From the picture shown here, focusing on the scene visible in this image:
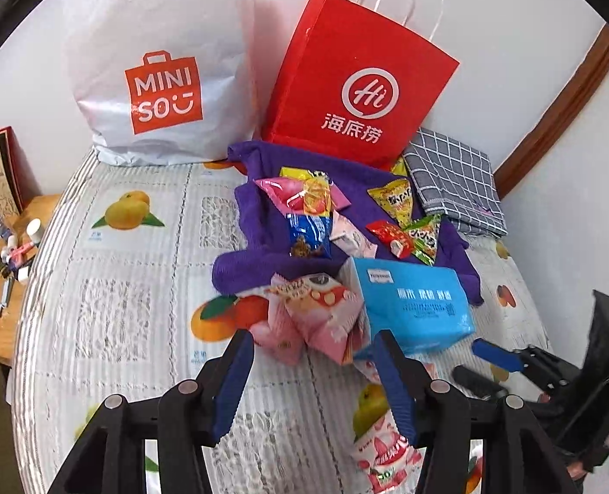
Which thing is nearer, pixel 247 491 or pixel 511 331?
pixel 247 491

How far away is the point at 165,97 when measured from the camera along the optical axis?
24.3cm

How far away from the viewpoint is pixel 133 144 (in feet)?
0.886

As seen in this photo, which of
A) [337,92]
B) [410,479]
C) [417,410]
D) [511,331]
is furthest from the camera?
[511,331]

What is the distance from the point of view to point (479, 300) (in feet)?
1.164

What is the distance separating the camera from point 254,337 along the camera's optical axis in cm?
21.3

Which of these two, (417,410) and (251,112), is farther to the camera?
(251,112)

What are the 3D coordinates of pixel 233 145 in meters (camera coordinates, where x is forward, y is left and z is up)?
(0.334, 0.096, 0.138)

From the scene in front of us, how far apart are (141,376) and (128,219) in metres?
0.170

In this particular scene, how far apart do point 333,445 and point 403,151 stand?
47.4cm

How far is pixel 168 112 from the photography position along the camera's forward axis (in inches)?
10.02

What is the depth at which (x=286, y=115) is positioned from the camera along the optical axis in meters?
0.338

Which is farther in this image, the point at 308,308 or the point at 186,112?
the point at 186,112

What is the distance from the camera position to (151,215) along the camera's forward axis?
0.264 meters

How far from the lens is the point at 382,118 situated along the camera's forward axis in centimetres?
35.6

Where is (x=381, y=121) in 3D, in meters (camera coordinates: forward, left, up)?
(0.360, -0.114, 0.192)

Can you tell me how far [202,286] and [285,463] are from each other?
174mm

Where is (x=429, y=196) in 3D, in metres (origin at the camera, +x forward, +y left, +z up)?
(0.410, -0.208, 0.088)

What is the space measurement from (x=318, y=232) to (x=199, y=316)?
14.6 centimetres

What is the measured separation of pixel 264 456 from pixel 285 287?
0.463 feet

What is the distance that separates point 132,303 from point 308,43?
0.339 m

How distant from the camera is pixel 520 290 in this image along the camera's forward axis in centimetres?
44.3

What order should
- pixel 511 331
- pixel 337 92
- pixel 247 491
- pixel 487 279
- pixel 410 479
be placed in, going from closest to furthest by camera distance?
pixel 247 491
pixel 410 479
pixel 337 92
pixel 511 331
pixel 487 279
